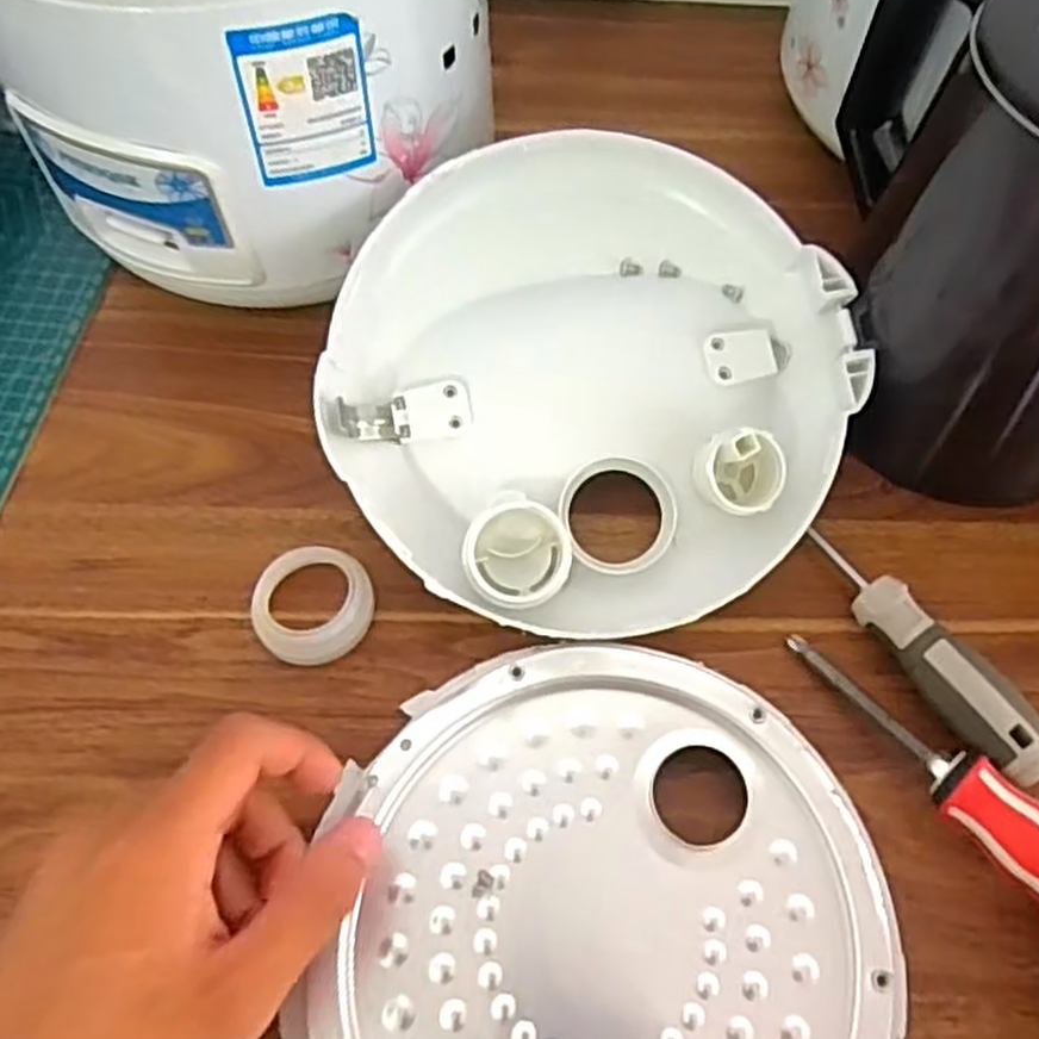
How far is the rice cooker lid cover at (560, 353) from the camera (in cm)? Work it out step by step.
Opposite edges: (312, 381), (874, 381)
Physical span: about 23.4 cm
Span in the image = 874 - 312 = 562 px
Focal length: about 920 px
Depth = focal length * physical span / span in the image = 920 * 23.4 / 562 = 38.3 cm
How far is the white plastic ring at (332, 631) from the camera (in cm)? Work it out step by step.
Opposite edges: (249, 607), (375, 607)
Physical span: about 4.9 cm
Span in the image = 375 - 249 = 126 px
Depth = focal length * physical span / span in the image = 920 * 4.9 / 126 = 35.8 cm
